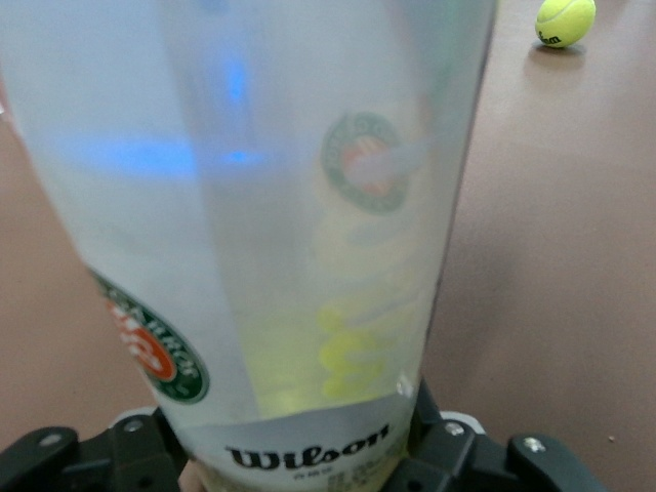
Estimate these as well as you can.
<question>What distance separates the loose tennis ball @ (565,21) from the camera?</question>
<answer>I'd estimate 0.465 metres.</answer>
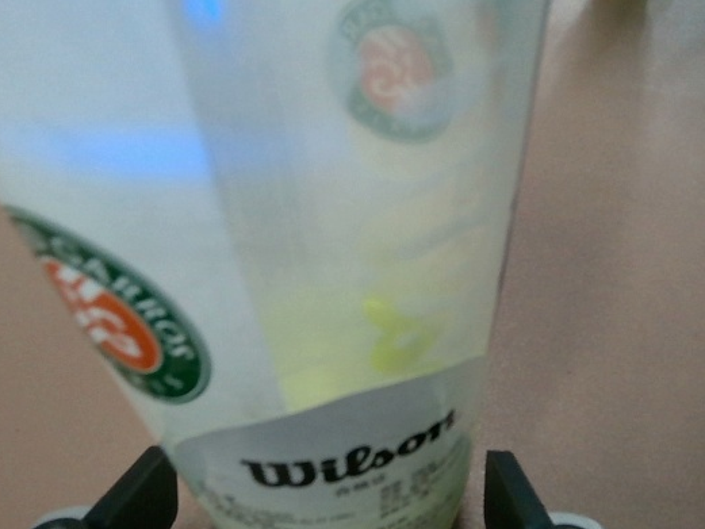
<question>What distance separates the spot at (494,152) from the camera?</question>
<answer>I'd estimate 0.083 metres.</answer>
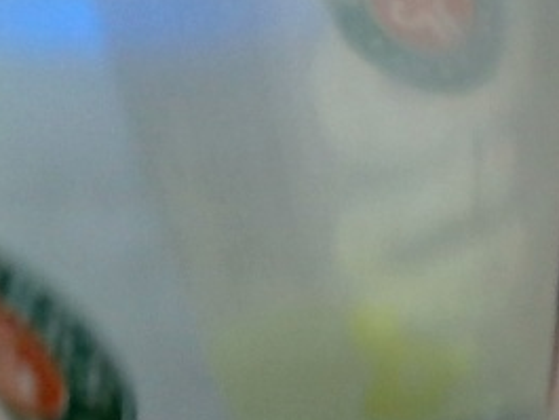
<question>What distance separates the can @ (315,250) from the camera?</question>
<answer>I'd estimate 0.087 metres.</answer>
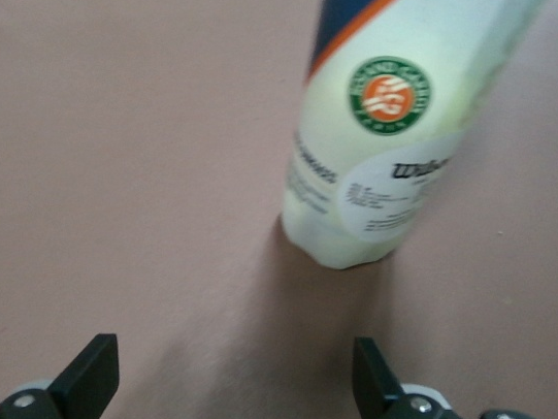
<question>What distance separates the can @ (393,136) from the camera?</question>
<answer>I'd estimate 0.145 metres.</answer>
